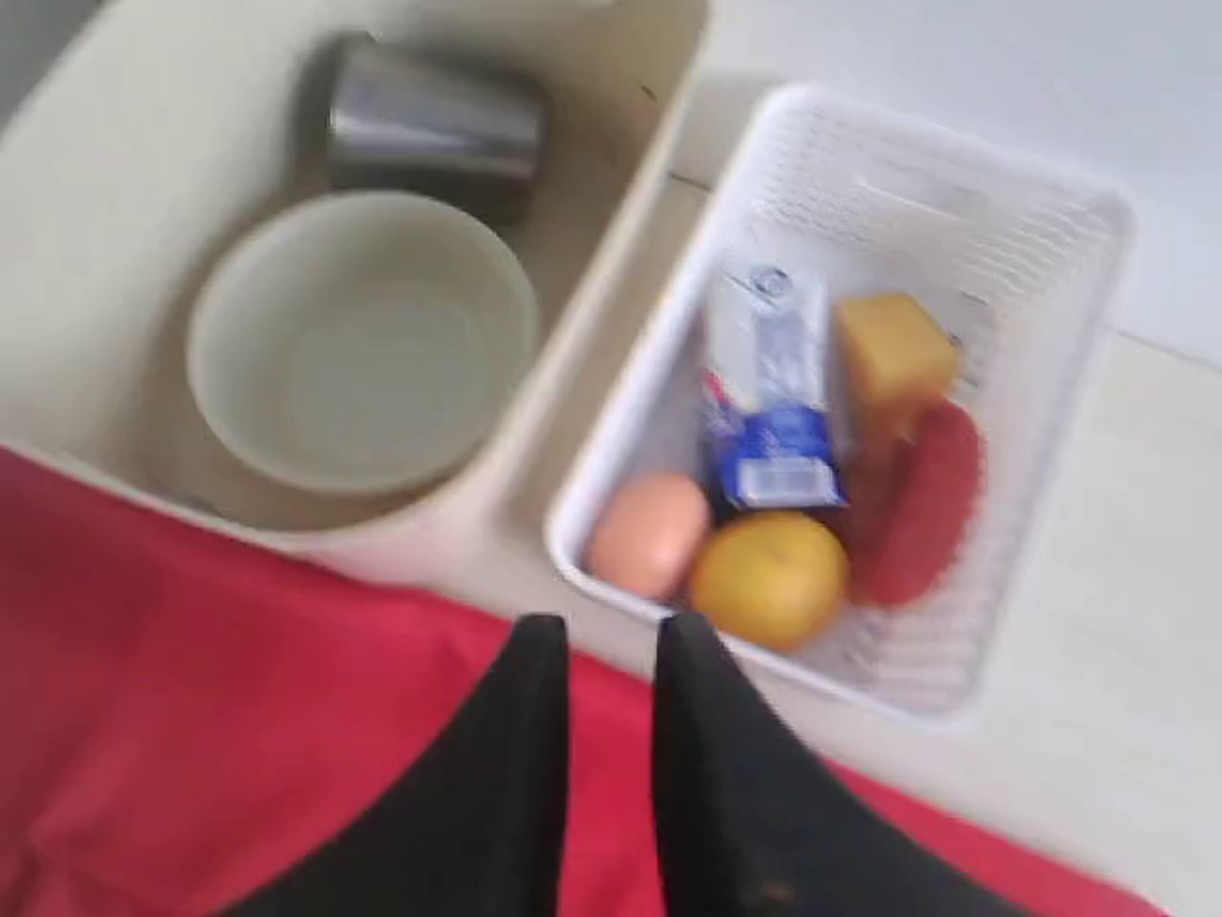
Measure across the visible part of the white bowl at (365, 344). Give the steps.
Real size ~ 12.9 cm
Edges: (275, 479), (442, 203)
Size in the image = sqrt((442 - 275)**2 + (479 - 203)**2) = 323 px
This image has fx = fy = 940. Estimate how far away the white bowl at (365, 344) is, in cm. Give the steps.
Distance from the camera = focal length * real size / size in the image = 940 * 12.9 / 323 = 37.5 cm
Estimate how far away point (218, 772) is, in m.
0.35
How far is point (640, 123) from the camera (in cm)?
39.4
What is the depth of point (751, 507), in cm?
34.5
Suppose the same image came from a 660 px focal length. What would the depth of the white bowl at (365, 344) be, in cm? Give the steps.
Distance from the camera = focal length * real size / size in the image = 660 * 12.9 / 323 = 26.4 cm
